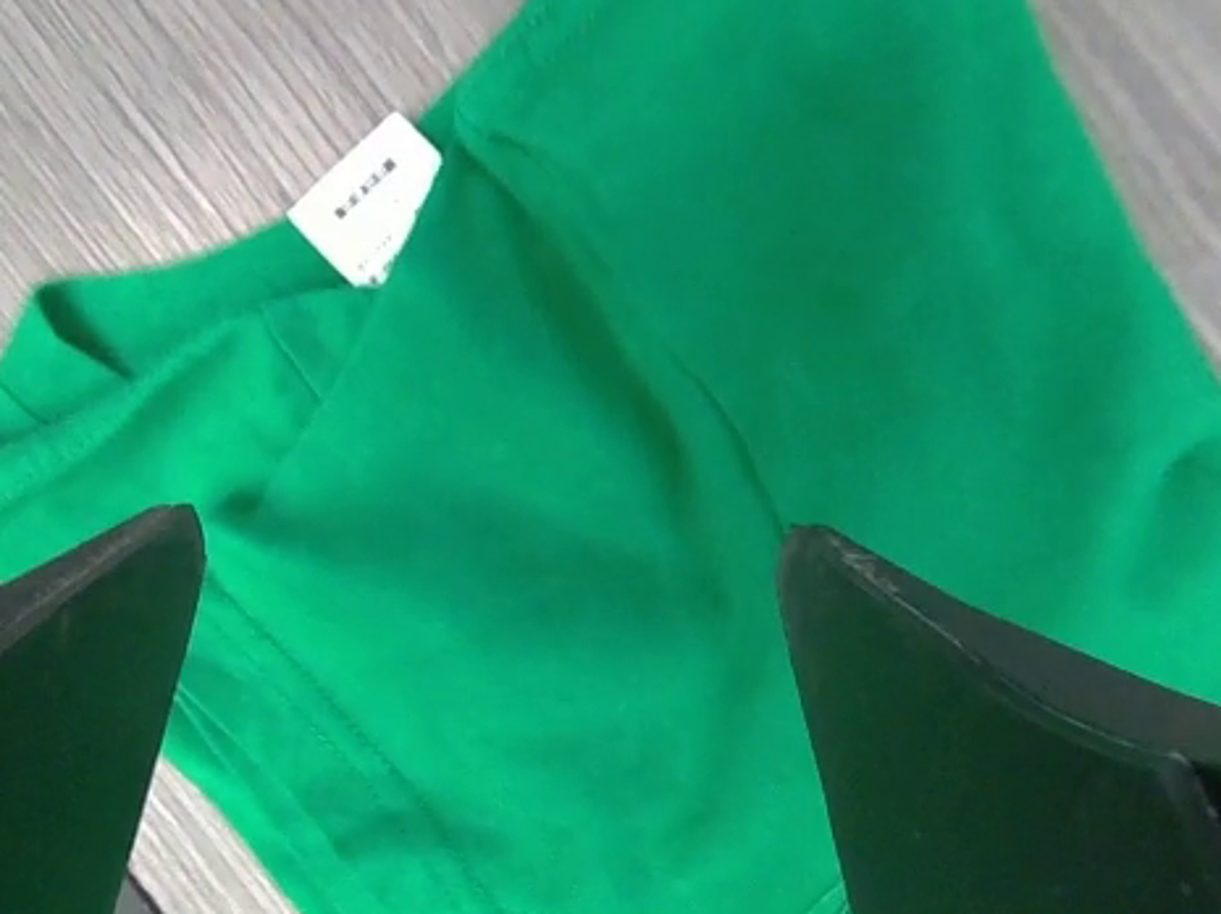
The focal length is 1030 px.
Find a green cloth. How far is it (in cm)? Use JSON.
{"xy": [773, 253], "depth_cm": 18.3}
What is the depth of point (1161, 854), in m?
0.063
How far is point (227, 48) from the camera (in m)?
0.216
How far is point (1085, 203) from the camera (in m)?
0.159
